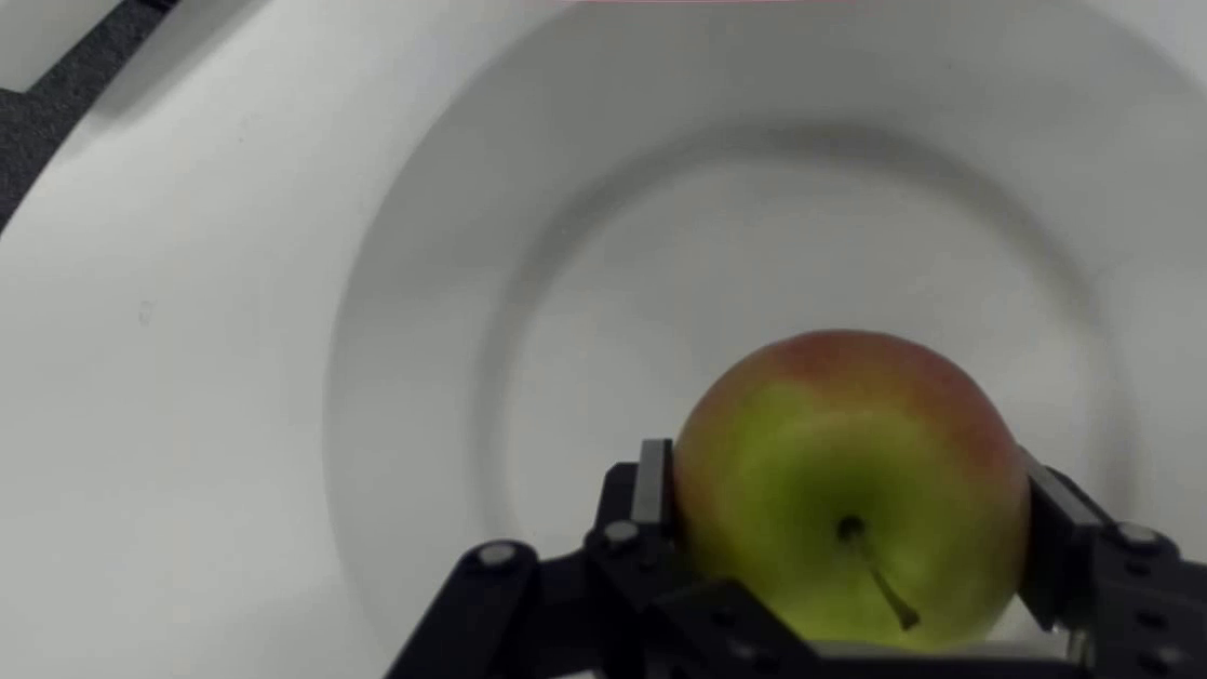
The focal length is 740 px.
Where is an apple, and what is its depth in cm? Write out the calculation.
Location: (852, 479)
Opposite edges: (674, 471), (1028, 502)
Span in pixels = sqrt((1028 - 674)^2 + (502 - 471)^2) = 355 px
True span: about 6.6 cm
Depth = focal length * true span / span in pixels = 740 * 6.6 / 355 = 13.8 cm
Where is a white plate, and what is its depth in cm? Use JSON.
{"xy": [713, 176], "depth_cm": 20.2}
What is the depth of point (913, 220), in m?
0.19
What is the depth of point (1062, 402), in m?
0.19
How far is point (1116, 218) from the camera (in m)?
0.17
